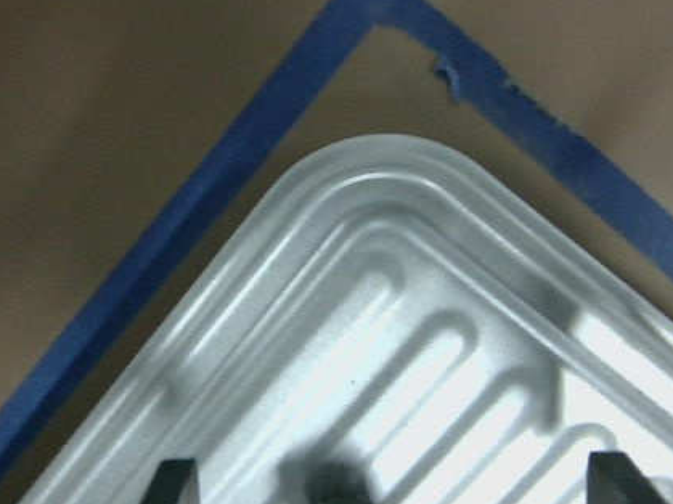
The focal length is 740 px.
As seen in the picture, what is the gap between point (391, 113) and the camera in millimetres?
148

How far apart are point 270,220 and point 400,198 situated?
27 mm

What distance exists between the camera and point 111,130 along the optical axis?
0.15m

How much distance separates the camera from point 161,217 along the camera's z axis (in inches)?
6.09

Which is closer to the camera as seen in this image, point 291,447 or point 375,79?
point 375,79

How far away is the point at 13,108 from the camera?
5.90 inches

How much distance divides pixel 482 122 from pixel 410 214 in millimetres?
23

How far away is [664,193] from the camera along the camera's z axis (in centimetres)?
15.1

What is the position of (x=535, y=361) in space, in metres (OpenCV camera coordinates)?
(0.042, 0.023, 0.160)

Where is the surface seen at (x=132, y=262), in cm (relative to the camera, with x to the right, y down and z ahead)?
(-4.3, 0.2, 15.7)

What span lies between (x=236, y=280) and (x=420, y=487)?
62 millimetres

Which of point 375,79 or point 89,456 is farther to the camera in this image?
point 89,456

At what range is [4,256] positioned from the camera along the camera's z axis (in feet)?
0.52

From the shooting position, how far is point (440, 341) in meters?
0.16

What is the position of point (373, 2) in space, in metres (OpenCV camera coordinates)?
(0.007, -0.049, 0.143)

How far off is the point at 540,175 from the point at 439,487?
0.07 metres

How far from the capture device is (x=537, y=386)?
161 mm

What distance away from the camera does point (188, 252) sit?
0.16 metres
